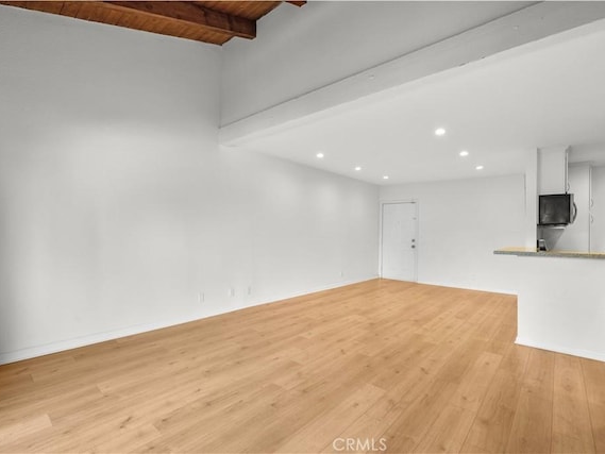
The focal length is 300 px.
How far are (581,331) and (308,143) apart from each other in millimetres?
4094

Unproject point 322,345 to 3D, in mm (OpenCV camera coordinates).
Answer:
(238, 1368, 3444)

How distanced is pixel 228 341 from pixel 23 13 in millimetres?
4083

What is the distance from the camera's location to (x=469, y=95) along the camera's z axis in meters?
2.86

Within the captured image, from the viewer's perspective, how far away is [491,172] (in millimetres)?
6190

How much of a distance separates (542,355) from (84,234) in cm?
527

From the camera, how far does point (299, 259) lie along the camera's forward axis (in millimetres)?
5947

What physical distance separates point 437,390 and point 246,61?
4.57 m

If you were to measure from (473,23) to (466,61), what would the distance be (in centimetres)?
28

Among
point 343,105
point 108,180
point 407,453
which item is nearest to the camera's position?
point 407,453

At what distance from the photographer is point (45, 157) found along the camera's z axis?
3.20 meters

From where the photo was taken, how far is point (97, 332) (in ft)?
11.5

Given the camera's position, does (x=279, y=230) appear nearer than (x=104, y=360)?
No

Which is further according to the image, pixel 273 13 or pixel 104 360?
pixel 273 13

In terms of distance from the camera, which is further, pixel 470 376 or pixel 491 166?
pixel 491 166

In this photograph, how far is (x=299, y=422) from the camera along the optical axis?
6.81 feet

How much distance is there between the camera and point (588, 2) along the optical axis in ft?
5.79

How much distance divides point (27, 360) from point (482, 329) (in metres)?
5.34

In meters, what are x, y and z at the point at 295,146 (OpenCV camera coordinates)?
(-0.12, -1.32, 4.86)

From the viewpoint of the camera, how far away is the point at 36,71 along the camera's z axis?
3.15 metres

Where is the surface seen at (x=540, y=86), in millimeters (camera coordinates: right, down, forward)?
(2155, -1269, 2651)

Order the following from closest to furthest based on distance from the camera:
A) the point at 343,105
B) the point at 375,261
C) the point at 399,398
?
the point at 399,398 < the point at 343,105 < the point at 375,261

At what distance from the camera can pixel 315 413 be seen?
2177 millimetres
